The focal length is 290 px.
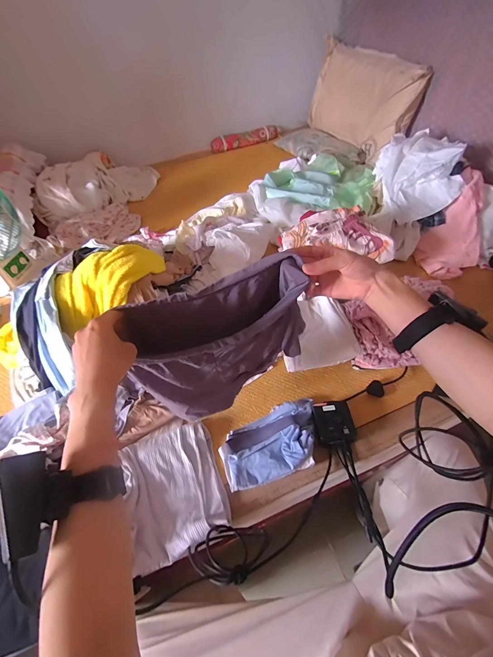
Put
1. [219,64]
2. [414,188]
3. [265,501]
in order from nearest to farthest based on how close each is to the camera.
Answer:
[265,501], [414,188], [219,64]

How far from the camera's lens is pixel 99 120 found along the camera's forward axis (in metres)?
1.664

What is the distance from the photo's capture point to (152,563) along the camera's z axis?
18.97 inches

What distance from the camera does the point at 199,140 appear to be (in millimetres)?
1879

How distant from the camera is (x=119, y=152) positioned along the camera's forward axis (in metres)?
1.810

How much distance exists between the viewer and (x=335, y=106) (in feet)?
4.760

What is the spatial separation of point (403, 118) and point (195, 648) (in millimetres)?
1694

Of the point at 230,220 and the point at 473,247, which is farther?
the point at 230,220

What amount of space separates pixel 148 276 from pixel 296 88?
1.517 meters

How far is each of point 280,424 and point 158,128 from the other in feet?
6.563

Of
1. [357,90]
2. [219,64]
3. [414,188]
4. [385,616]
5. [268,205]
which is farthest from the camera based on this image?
[219,64]

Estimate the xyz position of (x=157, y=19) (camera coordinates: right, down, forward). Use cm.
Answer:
(-45.2, -157.4, 145.7)

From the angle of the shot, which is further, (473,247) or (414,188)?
(414,188)

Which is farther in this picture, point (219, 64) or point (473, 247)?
point (219, 64)

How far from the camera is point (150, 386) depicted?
44.1cm

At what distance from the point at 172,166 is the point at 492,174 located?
1426 millimetres

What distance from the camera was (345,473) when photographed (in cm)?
55.8

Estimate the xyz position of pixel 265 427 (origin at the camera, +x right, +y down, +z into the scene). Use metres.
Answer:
(0.042, 0.213, 0.616)

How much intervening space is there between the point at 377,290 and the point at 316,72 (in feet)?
5.525

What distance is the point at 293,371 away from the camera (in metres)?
0.703

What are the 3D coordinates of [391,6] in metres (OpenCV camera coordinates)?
(0.572, -1.269, 1.127)

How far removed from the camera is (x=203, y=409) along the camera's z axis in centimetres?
53.7

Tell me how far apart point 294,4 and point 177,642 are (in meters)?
2.174
